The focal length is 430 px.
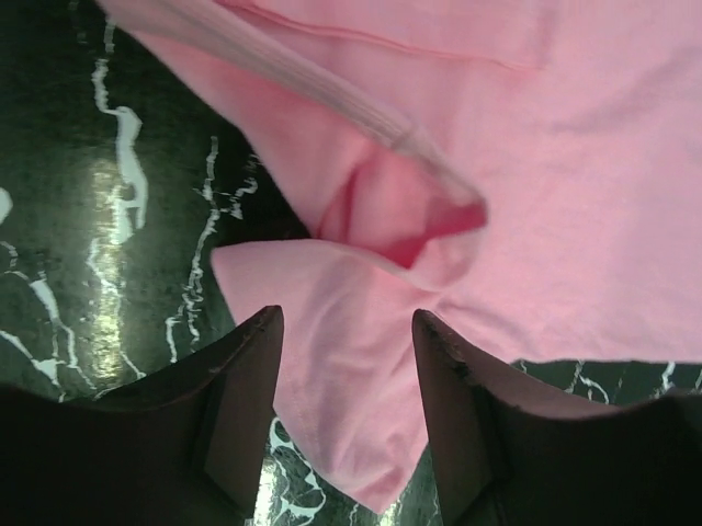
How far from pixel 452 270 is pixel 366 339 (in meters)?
0.05

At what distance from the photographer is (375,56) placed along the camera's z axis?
173mm

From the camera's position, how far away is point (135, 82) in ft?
0.51

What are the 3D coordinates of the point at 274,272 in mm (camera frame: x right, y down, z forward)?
(-33, 2, 181)

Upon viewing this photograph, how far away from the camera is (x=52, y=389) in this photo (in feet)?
0.58

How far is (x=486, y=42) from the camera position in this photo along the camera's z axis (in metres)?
0.18

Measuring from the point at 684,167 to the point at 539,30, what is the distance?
0.417ft

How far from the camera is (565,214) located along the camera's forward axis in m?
0.23

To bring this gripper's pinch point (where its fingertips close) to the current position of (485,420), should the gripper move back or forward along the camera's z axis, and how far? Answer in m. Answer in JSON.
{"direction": "back", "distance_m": 0.076}

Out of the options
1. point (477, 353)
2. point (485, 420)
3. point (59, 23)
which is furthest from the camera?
point (59, 23)

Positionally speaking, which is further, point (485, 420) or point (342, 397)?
point (342, 397)

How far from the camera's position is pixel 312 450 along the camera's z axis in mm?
209

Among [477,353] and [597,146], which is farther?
[597,146]

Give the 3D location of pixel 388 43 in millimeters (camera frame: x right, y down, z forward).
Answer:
(15, -91, 172)

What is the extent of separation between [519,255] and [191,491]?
0.20 meters

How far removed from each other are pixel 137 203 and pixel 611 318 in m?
0.27

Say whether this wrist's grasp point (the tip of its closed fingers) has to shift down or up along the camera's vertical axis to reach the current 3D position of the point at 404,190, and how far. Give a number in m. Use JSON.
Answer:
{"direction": "up", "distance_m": 0.052}

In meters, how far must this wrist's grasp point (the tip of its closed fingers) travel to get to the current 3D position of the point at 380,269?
0.04

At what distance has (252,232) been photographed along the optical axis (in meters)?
0.18

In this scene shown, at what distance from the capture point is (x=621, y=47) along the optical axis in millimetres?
203

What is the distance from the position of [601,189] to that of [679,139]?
0.05 m

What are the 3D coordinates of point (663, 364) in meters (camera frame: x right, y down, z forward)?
(0.212, 0.067, 0.289)

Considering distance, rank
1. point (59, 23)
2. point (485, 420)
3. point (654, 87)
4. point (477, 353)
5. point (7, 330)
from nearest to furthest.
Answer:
point (485, 420)
point (477, 353)
point (59, 23)
point (7, 330)
point (654, 87)

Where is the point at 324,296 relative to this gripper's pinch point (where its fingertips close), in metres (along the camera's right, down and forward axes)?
(-0.011, -0.006, 0.039)

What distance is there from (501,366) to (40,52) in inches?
6.98

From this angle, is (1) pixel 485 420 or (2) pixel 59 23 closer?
(1) pixel 485 420

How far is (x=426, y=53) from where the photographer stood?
0.18 metres
